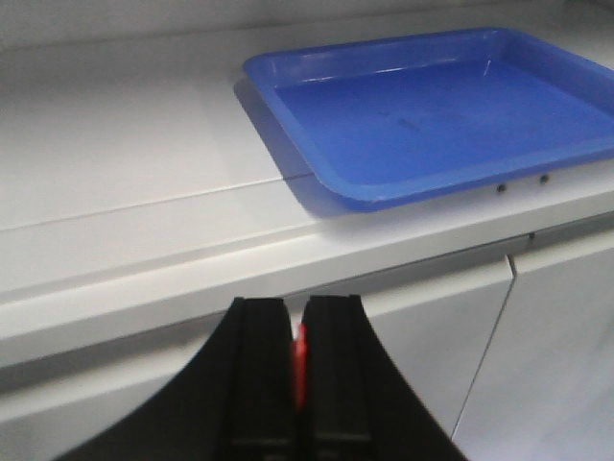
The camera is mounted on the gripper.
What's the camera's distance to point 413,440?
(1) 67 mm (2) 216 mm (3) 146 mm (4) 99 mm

(1)

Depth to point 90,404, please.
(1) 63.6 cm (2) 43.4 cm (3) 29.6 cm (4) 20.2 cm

(3)

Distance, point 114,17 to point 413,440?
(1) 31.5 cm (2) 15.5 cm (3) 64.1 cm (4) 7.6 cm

(3)

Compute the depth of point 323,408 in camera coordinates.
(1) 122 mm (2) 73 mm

(2)

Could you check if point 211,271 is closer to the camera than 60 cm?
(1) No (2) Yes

(2)

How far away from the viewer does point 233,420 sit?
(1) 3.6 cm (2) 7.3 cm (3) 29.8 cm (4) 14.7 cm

(2)

